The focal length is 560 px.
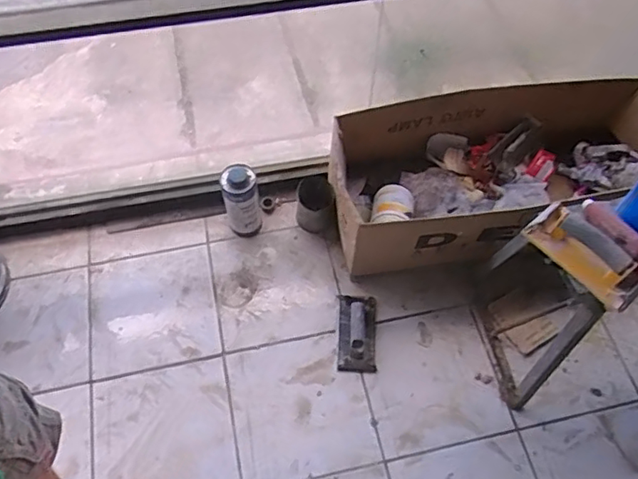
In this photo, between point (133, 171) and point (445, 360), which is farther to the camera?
point (133, 171)

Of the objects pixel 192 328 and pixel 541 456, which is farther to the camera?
pixel 192 328

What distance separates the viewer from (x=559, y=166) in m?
1.447

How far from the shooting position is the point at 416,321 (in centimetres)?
135.2

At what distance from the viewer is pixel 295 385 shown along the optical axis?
127.0 centimetres

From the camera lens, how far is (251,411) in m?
1.248

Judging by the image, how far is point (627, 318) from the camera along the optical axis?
4.445 feet

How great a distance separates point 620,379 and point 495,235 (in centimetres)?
44.7

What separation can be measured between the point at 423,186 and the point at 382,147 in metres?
0.151

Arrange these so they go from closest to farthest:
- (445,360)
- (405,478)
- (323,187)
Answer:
(405,478)
(445,360)
(323,187)

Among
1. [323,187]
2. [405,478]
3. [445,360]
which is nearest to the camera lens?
[405,478]

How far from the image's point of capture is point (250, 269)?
1.446 m

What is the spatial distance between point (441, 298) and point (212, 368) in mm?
571

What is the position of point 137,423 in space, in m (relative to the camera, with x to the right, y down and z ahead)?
(-0.400, 0.403, 1.234)

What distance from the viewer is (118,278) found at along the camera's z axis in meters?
1.432

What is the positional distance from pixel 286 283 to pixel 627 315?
0.831m

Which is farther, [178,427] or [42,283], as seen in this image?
[42,283]

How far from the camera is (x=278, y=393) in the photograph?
1.264 m

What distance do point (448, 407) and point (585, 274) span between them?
0.498 metres

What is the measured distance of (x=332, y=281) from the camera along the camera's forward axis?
1405mm

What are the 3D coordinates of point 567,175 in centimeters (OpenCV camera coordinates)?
(62.9, -16.3, 142.6)

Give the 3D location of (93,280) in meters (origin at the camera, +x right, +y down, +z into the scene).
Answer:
(-0.576, 0.105, 1.421)

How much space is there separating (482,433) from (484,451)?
0.036 metres
